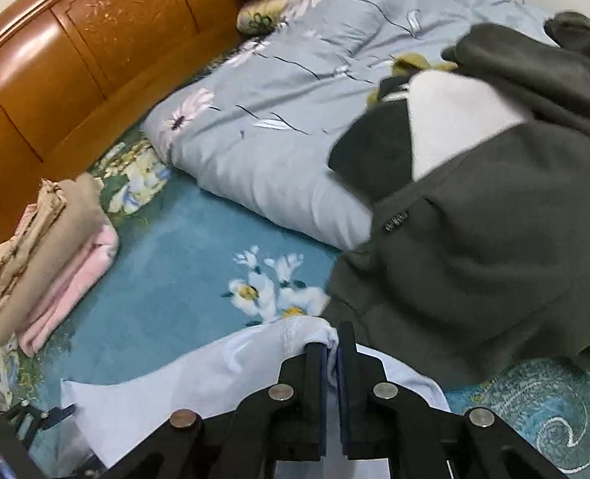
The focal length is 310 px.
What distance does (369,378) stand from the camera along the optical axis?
85 millimetres

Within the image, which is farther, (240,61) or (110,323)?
(240,61)

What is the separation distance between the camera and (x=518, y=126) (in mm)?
171

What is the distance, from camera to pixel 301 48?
0.51 m

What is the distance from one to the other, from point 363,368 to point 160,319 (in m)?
0.33

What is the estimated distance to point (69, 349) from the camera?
0.37 metres

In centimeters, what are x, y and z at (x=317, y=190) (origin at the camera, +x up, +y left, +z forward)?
(5.3, -2.3, 32.9)

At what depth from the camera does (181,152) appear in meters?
0.46

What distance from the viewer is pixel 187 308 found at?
1.155 feet

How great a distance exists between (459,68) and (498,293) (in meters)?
0.23

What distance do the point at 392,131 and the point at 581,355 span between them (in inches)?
10.01

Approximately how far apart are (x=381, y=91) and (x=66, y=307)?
56.3 cm

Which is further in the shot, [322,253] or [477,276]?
[322,253]

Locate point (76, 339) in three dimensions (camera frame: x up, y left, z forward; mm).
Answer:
(-149, 346, 380)

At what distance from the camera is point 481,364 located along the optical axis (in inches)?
7.14

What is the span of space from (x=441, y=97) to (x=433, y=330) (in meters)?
0.20

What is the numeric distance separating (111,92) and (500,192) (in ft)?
3.23

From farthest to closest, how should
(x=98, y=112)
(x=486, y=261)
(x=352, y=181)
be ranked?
1. (x=98, y=112)
2. (x=352, y=181)
3. (x=486, y=261)

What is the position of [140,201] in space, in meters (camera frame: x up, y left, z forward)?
(0.072, 0.295, 0.540)

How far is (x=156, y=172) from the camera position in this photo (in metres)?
0.58

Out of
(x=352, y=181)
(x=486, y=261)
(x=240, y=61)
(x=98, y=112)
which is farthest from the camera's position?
(x=98, y=112)

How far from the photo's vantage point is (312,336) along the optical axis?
108 millimetres

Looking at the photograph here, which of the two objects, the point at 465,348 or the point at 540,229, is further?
the point at 465,348
